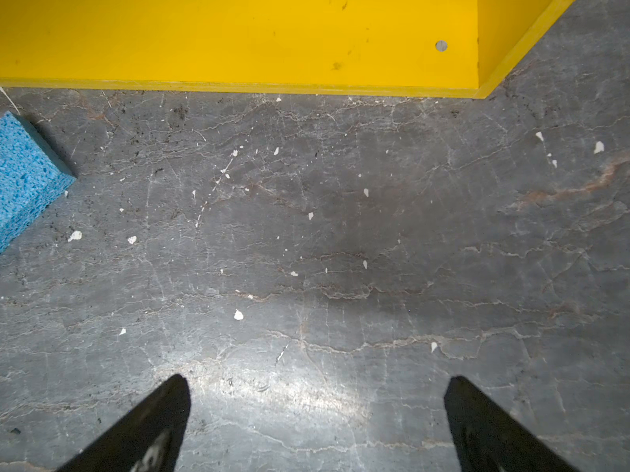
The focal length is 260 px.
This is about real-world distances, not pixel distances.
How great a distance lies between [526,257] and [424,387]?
12.7 cm

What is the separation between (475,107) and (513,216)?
0.09 metres

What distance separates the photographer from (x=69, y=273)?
0.23 meters

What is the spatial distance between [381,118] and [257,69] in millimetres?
115

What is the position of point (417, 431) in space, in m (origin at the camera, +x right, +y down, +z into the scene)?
(0.079, 0.140, 0.200)

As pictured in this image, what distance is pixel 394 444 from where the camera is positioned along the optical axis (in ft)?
0.66

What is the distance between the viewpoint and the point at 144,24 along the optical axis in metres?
0.24

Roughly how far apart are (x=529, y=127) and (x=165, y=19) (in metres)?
0.33

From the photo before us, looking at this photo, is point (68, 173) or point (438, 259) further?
point (68, 173)

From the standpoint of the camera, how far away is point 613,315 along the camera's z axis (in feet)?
0.65

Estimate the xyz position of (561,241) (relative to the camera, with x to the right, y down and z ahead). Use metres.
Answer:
(0.199, 0.004, 0.208)

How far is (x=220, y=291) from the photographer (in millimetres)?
222

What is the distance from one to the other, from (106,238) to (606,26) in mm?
468

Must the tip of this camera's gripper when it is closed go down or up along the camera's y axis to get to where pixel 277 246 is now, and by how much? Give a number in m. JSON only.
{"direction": "up", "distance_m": 0.043}

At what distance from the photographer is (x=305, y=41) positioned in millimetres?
230

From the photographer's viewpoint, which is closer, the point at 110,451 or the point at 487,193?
the point at 110,451

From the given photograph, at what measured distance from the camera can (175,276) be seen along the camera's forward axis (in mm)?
226

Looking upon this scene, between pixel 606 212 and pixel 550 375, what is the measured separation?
0.13 metres

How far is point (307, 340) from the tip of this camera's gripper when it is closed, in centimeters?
12.2

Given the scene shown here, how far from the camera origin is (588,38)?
22.4 centimetres

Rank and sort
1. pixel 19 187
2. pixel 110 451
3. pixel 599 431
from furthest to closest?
1. pixel 19 187
2. pixel 599 431
3. pixel 110 451

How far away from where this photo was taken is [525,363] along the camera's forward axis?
200mm

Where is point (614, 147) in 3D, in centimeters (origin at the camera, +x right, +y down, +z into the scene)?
(24.8, -6.8, 21.3)

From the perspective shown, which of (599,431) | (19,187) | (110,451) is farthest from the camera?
(19,187)

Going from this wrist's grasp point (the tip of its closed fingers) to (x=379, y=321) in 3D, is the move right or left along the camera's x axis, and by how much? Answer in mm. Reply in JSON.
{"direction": "right", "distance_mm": 49}

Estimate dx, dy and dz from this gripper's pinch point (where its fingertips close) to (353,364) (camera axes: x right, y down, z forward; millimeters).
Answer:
(27, 44, 114)
